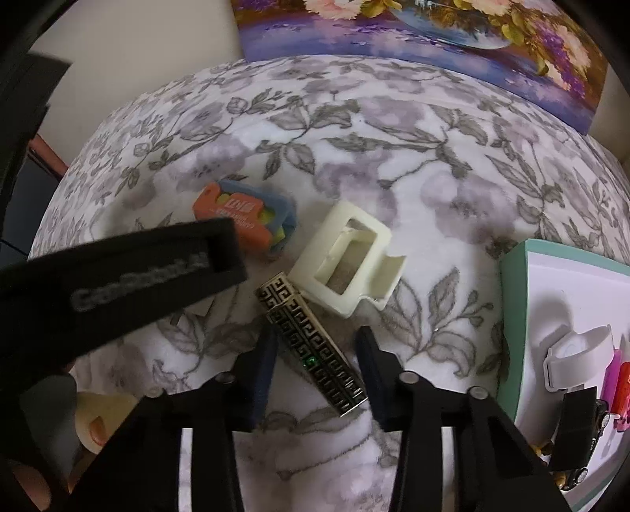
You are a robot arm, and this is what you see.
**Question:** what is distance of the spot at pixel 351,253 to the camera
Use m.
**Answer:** Maybe 0.115 m.

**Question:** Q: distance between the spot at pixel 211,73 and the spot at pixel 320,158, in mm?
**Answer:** Estimated: 325 mm.

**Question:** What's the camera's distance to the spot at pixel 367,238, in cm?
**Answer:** The camera is 11.7 cm from the spot at pixel 367,238.

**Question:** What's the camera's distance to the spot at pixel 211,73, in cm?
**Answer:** Its depth is about 28.0 cm.

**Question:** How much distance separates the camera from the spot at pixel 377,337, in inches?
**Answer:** Its depth is about 4.9 in.

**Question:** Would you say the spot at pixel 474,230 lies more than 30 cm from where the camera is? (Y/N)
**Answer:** N.

